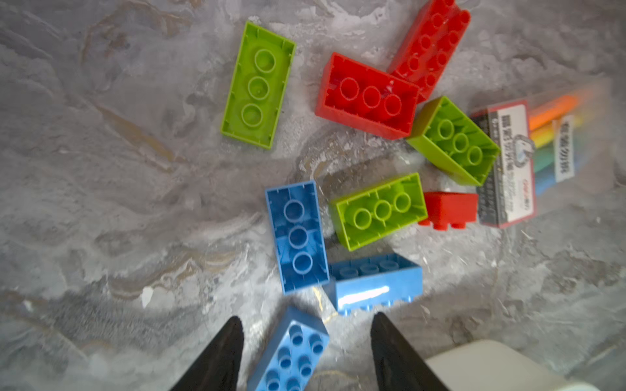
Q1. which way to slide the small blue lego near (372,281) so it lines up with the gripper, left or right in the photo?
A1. Left.

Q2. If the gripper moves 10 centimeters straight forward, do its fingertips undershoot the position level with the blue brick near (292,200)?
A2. No.

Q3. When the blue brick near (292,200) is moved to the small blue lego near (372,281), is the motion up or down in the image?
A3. Down.

